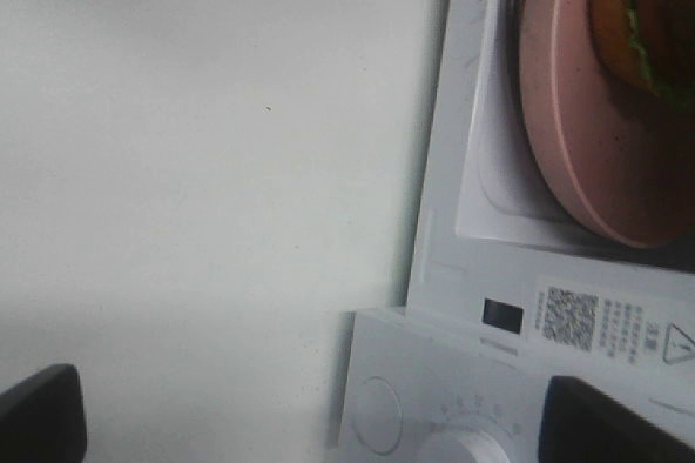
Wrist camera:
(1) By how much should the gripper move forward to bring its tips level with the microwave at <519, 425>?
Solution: Around 81 mm to go.
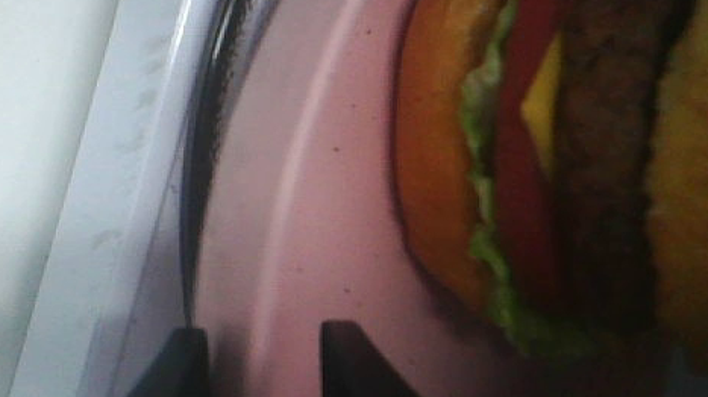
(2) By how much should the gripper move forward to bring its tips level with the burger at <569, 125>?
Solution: Around 40 mm to go.
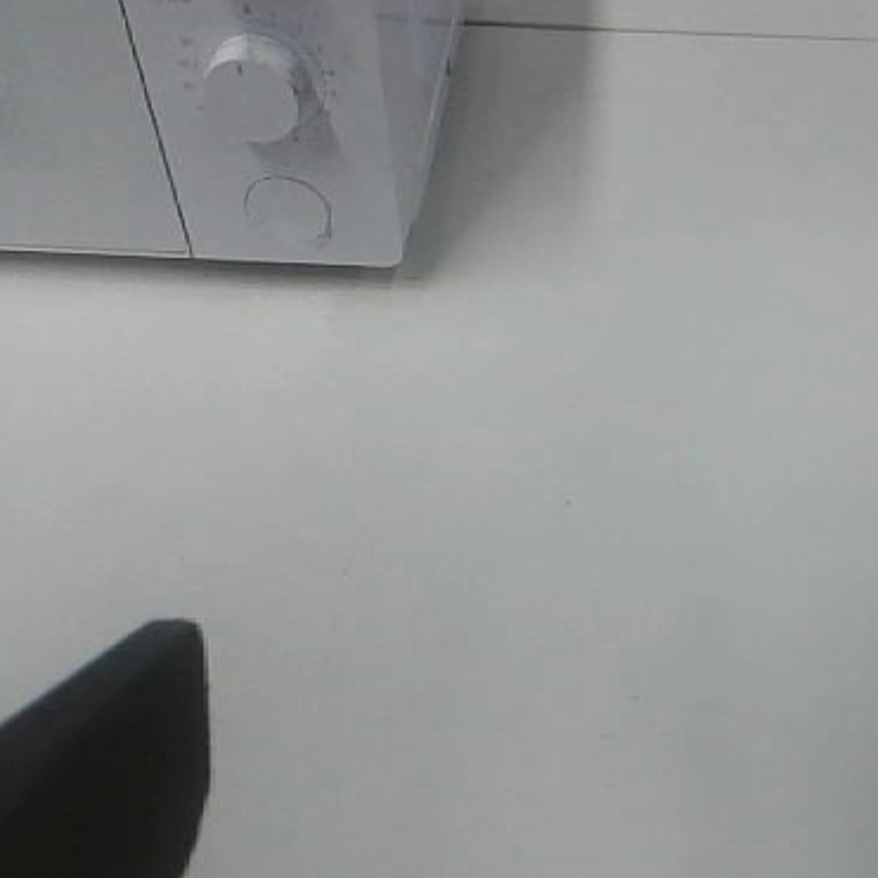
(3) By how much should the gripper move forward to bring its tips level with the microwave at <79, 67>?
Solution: Around 372 mm to go.
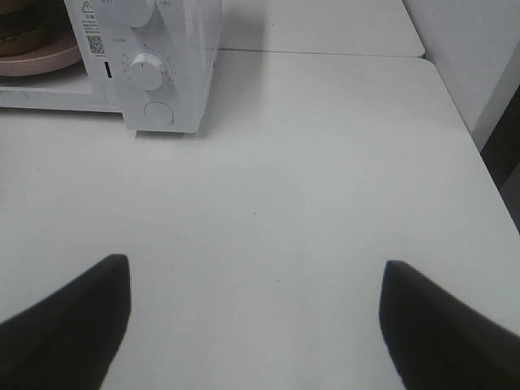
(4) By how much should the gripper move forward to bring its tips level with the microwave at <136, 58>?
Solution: Around 358 mm to go.
